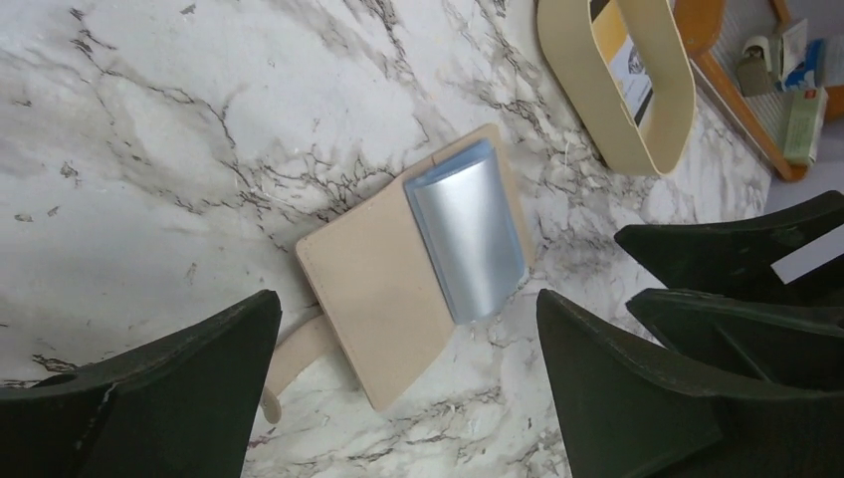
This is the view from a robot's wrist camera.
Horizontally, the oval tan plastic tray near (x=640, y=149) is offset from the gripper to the right.
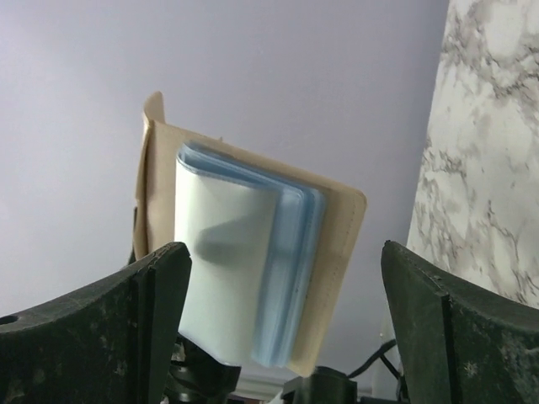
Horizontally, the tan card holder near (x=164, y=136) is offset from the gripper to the left.
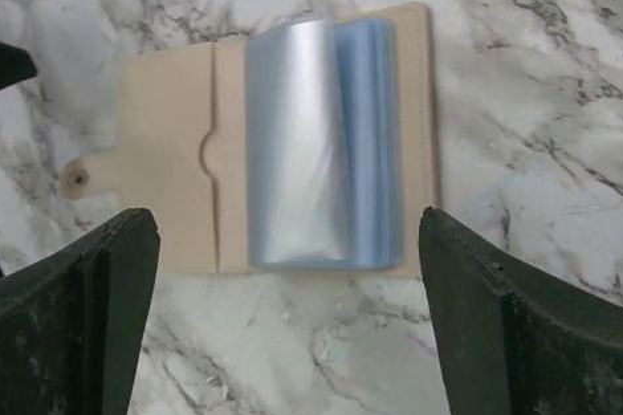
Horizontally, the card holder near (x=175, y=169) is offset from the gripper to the left.
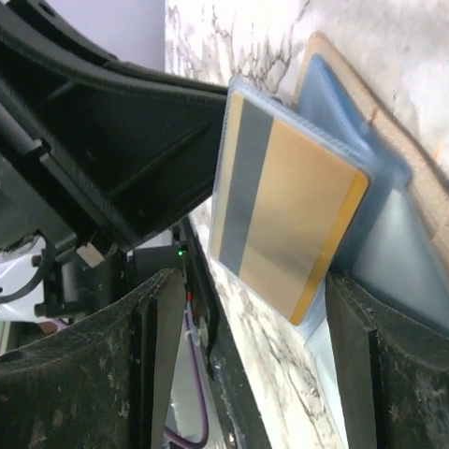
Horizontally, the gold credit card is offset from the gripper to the right.
